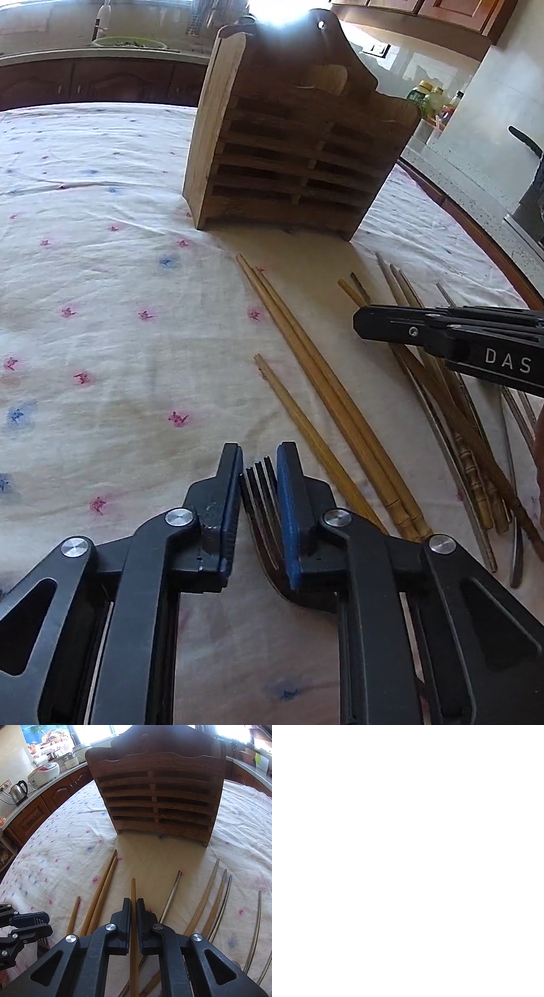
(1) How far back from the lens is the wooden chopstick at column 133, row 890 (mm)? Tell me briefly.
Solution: Somewhere near 129 millimeters.
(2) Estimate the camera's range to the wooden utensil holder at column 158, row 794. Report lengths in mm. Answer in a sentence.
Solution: The depth is 126 millimeters.
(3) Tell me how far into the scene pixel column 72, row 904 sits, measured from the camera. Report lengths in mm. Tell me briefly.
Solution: 138 millimeters or so.
